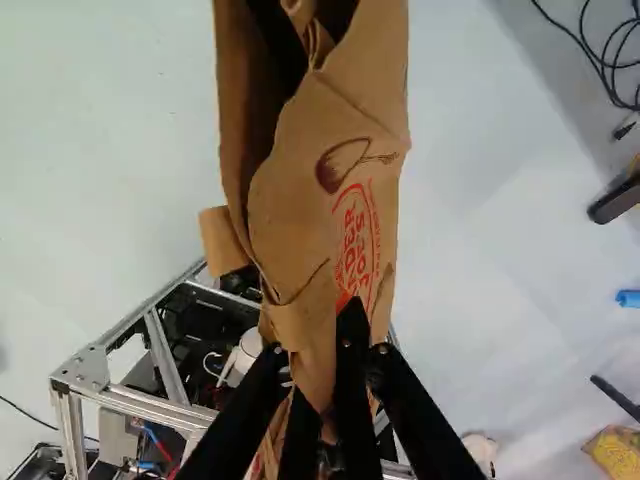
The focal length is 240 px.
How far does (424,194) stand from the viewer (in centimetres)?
73.2

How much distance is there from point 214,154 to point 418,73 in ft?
1.980

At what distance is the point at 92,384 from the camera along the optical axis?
279 millimetres

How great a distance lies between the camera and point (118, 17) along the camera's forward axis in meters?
0.573

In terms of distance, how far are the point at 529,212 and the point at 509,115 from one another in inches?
12.05

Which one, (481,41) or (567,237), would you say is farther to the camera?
(567,237)

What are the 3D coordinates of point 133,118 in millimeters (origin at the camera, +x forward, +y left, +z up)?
(667, 557, 379)

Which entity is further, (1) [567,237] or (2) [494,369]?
(2) [494,369]

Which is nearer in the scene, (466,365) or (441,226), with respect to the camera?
(441,226)

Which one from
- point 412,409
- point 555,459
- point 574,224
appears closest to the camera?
point 412,409

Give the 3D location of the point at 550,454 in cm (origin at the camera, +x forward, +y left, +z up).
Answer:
(125.3, -121.7, -111.5)

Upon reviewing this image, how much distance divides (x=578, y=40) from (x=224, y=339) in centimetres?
111.2

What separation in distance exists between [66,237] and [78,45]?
0.600 meters

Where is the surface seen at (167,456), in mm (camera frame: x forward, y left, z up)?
(423, 292, -371)

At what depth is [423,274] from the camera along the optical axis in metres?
0.840

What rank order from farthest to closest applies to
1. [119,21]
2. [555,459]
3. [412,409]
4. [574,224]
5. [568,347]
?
[555,459] > [568,347] > [574,224] > [119,21] > [412,409]

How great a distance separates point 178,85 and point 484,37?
800 millimetres

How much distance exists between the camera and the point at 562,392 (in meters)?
1.068

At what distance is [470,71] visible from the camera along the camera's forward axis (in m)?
0.603

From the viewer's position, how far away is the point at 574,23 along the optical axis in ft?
1.811

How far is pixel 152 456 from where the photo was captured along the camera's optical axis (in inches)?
17.22

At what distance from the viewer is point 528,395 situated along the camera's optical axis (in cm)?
107.0

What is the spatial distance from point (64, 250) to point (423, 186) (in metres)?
1.252
